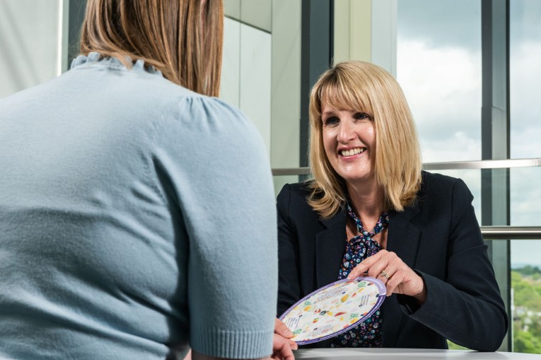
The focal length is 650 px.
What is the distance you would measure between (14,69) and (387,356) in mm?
2536

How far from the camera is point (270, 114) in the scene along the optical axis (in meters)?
4.44

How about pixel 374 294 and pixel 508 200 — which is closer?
pixel 374 294

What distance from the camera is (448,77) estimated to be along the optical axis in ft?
13.9

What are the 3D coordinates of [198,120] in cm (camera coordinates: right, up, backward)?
(-8, 6, -70)

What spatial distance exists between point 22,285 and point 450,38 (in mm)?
3980

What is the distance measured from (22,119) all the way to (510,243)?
2.91 m

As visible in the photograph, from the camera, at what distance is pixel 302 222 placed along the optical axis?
2.08 metres

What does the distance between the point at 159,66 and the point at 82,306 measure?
304 mm

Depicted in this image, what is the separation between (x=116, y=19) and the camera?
0.83m

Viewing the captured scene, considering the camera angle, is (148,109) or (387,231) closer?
(148,109)

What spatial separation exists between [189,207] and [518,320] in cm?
297

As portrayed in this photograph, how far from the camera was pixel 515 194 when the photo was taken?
3.51 meters

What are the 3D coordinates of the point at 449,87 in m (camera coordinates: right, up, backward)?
(1.15, 0.60, -4.22)

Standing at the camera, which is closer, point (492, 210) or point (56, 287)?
point (56, 287)

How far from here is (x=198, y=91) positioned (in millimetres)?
859

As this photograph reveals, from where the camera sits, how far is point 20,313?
68 centimetres

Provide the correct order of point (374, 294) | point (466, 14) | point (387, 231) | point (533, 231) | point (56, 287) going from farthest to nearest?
point (466, 14) > point (533, 231) > point (387, 231) > point (374, 294) > point (56, 287)

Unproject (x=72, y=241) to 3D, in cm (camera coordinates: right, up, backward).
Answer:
(-20, -6, -67)

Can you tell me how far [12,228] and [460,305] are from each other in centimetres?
122

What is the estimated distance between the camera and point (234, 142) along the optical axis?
704mm

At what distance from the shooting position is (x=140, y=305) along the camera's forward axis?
0.68 meters

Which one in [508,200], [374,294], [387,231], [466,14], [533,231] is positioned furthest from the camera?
[466,14]
